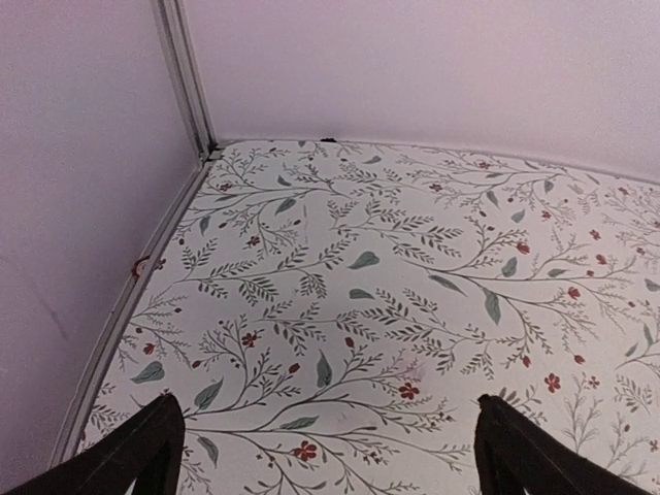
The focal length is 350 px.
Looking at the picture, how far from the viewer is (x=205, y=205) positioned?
1.340 feet

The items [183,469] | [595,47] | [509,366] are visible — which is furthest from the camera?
[595,47]

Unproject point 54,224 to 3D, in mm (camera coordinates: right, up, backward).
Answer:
(-266, 18, -272)

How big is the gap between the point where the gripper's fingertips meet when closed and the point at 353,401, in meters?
0.171

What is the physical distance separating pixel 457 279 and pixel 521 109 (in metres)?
0.283

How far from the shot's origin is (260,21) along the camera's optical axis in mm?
387

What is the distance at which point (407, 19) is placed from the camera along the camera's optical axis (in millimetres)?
362

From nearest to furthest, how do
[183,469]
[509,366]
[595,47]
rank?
[183,469] < [509,366] < [595,47]

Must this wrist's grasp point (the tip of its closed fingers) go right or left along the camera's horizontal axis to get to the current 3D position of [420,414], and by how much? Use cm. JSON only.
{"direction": "right", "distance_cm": 7.0}

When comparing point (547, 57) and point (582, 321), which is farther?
point (547, 57)

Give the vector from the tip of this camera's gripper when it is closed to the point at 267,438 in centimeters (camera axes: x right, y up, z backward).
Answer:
(-4.4, -9.5, -13.9)

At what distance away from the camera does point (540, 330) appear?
10.75 inches

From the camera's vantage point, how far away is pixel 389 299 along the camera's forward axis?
309 mm

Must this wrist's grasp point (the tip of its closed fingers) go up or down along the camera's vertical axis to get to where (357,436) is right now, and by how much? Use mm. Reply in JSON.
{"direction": "down", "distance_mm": 91}

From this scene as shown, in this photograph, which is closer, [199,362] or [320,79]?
[199,362]

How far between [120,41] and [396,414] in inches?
18.76

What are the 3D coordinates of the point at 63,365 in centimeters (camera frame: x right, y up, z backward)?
(-27.3, -12.8, -27.9)

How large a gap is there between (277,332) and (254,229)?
12.9 centimetres

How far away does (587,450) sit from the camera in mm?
195

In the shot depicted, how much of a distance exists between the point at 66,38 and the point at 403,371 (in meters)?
0.441

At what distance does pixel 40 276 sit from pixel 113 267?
4.36 inches

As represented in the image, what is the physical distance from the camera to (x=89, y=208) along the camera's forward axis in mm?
320

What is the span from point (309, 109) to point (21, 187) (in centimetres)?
37.9

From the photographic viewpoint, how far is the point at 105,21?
0.937ft

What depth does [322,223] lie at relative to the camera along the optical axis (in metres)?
0.376

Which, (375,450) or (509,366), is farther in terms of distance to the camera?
(509,366)

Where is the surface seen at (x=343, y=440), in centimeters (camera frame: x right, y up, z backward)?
(1.3, -14.5, -22.9)
